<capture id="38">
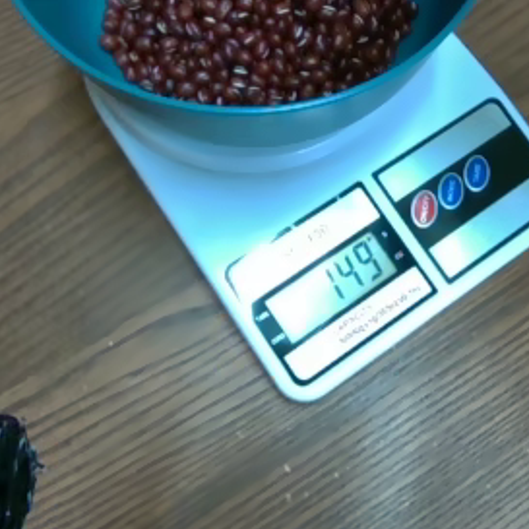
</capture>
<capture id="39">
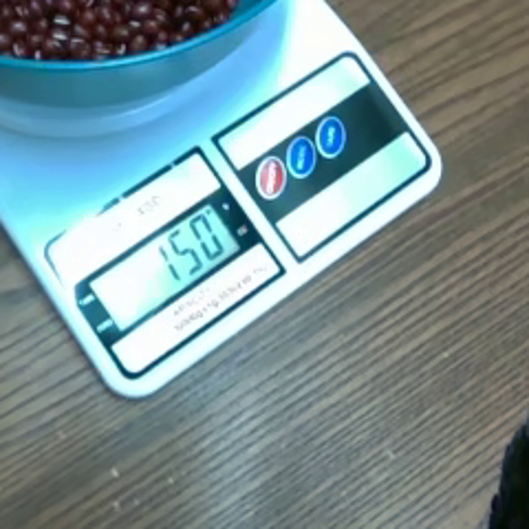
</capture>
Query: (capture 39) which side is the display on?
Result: left
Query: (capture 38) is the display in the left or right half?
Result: right
